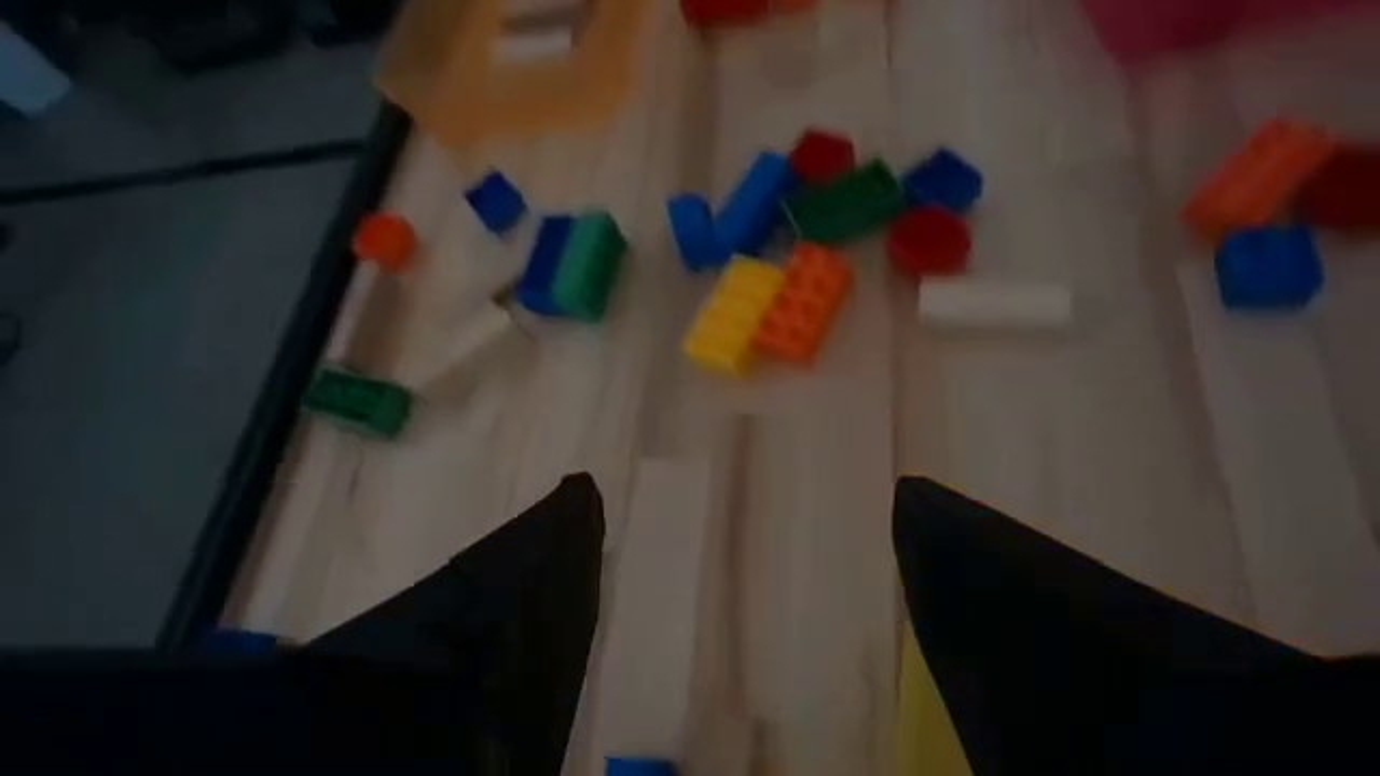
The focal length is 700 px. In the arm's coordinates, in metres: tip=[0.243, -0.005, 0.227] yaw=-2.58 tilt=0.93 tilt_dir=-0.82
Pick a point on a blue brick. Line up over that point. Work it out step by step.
Blue brick: at (1266, 257)
Going straight down, the gripper lands at: (853, 715)
Error right in the picture: about 0.211 m
Error up in the picture: about 0.180 m
Picture right, in the arm's axes = (cos(yaw), sin(yaw)) = (cos(-2.58), sin(-2.58)) = (-0.846, -0.533)
Picture up, in the arm's axes = (-sin(yaw), cos(yaw)) = (0.533, -0.846)
Move = error right * picture right + error up * picture up = 0.211 * (-0.846, -0.533) + 0.180 * (0.533, -0.846) = (-0.083, -0.265) m
New position = tip + move = (0.243, -0.005) + (-0.083, -0.265) = (0.160, -0.270) m
Length of the move = sqrt((-0.083)^2 + (-0.265)^2) = 0.278 m
Lined up before the move (within 0.02 m)? 0.278 >= 0.02, so no
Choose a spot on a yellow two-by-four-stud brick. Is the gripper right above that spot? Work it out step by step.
Yellow two-by-four-stud brick: at (716, 343)
Going straight down, the gripper lands at: (853, 715)
Error right in the picture: about -0.050 m
Error up in the picture: about 0.183 m
Picture right, in the arm's axes = (cos(yaw), sin(yaw)) = (cos(-2.58), sin(-2.58)) = (-0.846, -0.533)
Picture up, in the arm's axes = (-sin(yaw), cos(yaw)) = (0.533, -0.846)
Move = error right * picture right + error up * picture up = -0.050 * (-0.846, -0.533) + 0.183 * (0.533, -0.846) = (0.140, -0.128) m
New position = tip + move = (0.243, -0.005) + (0.140, -0.128) = (0.383, -0.133) m
Length of the move = sqrt(0.140^2 + (-0.128)^2) = 0.190 m
Lined up (within 0.02 m)? 0.190 >= 0.02, so no
